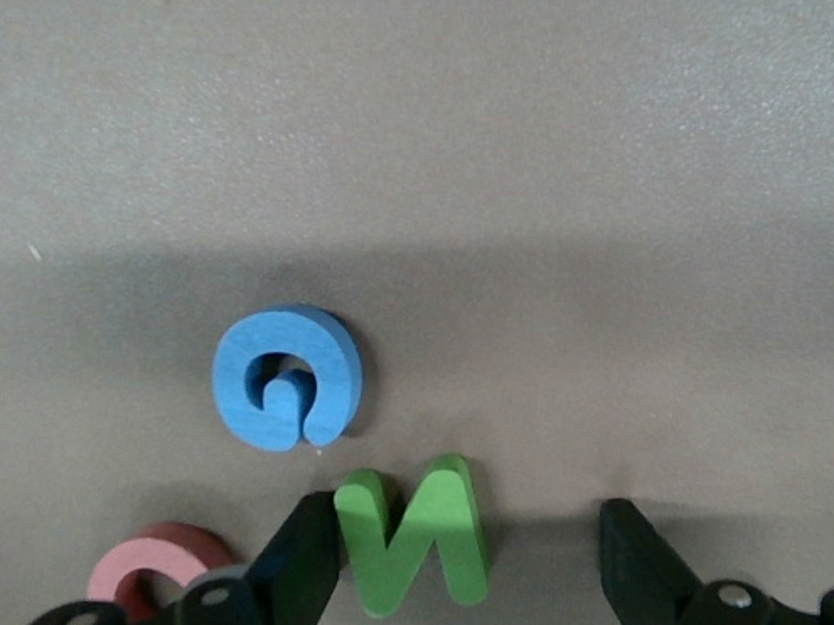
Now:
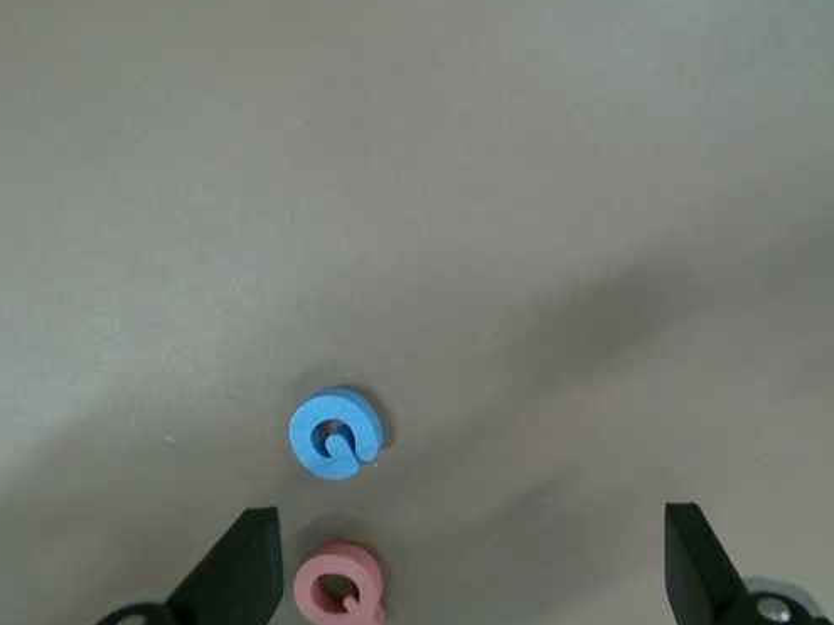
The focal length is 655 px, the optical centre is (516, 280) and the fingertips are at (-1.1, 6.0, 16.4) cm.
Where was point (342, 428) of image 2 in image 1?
[303, 376]
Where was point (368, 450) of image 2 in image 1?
[323, 431]
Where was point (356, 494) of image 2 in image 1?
[265, 477]
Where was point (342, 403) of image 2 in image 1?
[321, 337]
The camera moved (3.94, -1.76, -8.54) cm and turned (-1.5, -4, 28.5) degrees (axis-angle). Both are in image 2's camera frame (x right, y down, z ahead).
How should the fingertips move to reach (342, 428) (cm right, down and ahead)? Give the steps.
Same point in image 1: (303, 376)
Lens distortion: small
Corrected for the turn = (303, 376) rotated by (1.5, 4, -28.5) degrees = (417, 435)
Shift in x = 417 - 342 = 75 px
Pixels from centre = 417 - 516 = -99 px
Depth = (focal length * move right - pixels from centre * move ahead) / shift = (655 * 3.94 - (-99) * (-8.54)) / 75 = (2580.7 - 845.46) / 75 = 1735.24 / 75 = 23.1 cm
Right of the camera = (x - centre x) * depth / focal length = (342 - 516) * 23.1 / 655 = -6.1 cm
Down from the camera = (y - centre y) * depth / focal length = (428 - 280) * 23.1 / 655 = 5.2 cm
Offset = (right, down, depth) - fingertips = (-6.1, 5.2, 23.1) - (-1.1, 6.0, 16.4) = (-5.0, -0.8, 6.7) cm
Is that point where the fingertips would close? no
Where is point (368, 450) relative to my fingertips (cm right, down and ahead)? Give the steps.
Same point in image 1: (323, 431)
Lens distortion: small
Corrected for the turn = (323, 431) rotated by (1.5, 4, -28.5) degrees = (460, 473)
Shift in x = 460 - 368 = 92 px
Pixels from centre = 460 - 516 = -56 px
Depth = (focal length * move right - pixels from centre * move ahead) / shift = (655 * 3.94 - (-56) * (-8.54)) / 92 = (2580.7 - 478.24) / 92 = 2102.46 / 92 = 22.9 cm
Right of the camera = (x - centre x) * depth / focal length = (368 - 516) * 22.9 / 655 = -5.2 cm
Down from the camera = (y - centre y) * depth / focal length = (450 - 280) * 22.9 / 655 = 5.9 cm
Offset = (right, down, depth) - fingertips = (-5.2, 5.9, 22.9) - (-1.1, 6.0, 16.4) = (-4.1, -0.1, 6.5) cm
Is that point where the fingertips would close? no
